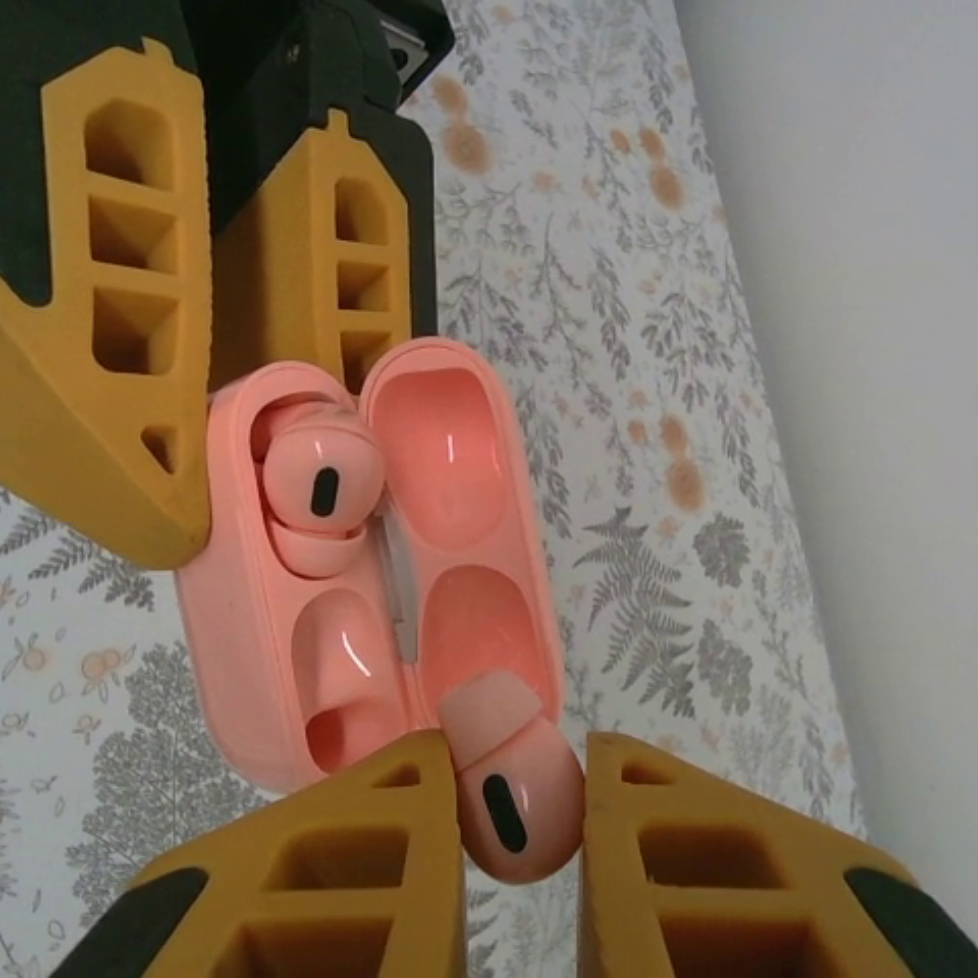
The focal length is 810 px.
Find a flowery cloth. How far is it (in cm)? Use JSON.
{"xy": [37, 748], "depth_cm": 34.4}
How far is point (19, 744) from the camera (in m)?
0.341
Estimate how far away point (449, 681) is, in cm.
11.3
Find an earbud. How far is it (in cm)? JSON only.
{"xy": [518, 765], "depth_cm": 8.4}
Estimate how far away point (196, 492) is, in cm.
10.4
